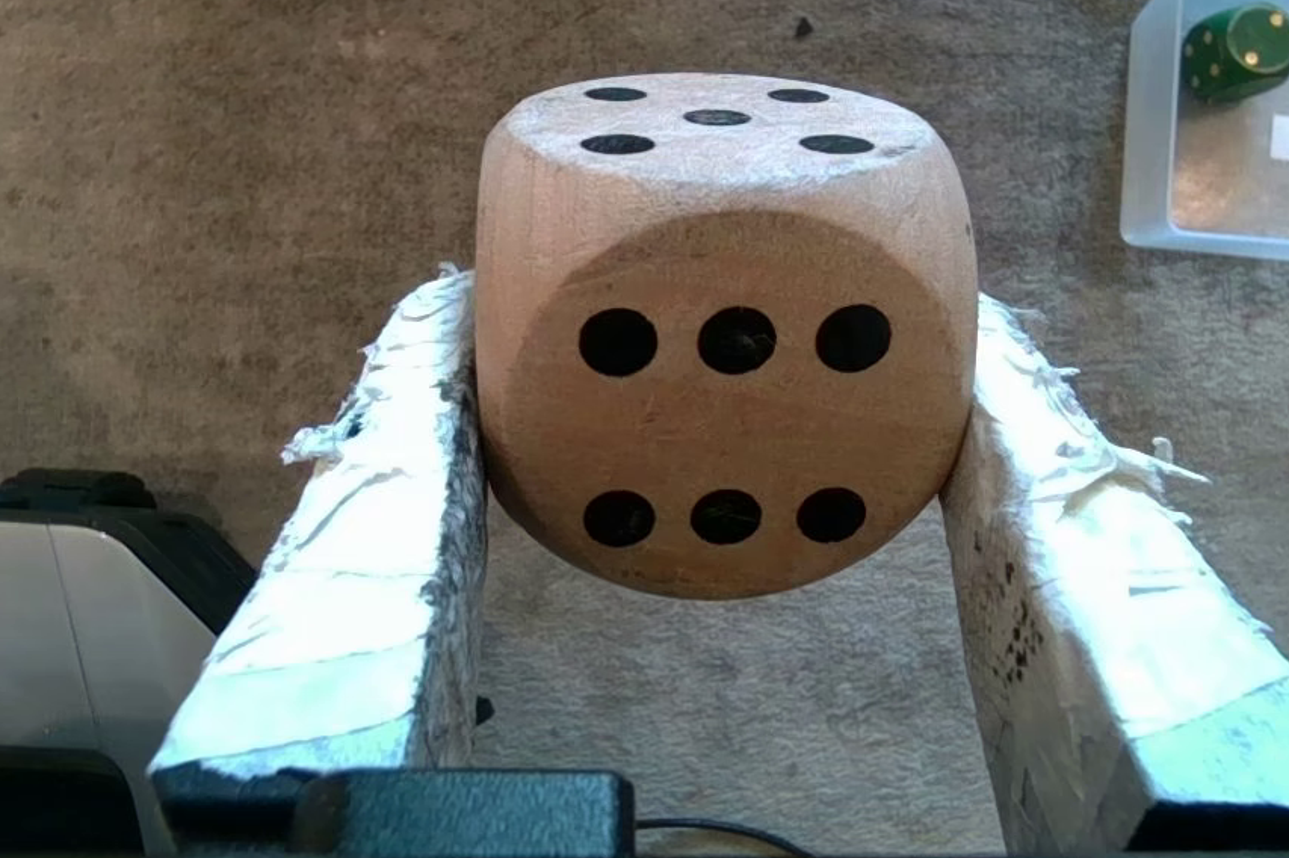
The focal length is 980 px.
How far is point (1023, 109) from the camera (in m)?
0.665
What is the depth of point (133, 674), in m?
0.401
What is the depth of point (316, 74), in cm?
67.1
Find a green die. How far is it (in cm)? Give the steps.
Position in the image: (1244, 41)
Opposite edges: (1224, 10), (1252, 93)
Apparent span = sqrt((1252 - 1224)^2 + (93 - 10)^2) = 88 px
Real span: about 5.6 cm
Distance from the camera = focal length * real span / apparent span = 980 * 5.6 / 88 = 62.4 cm
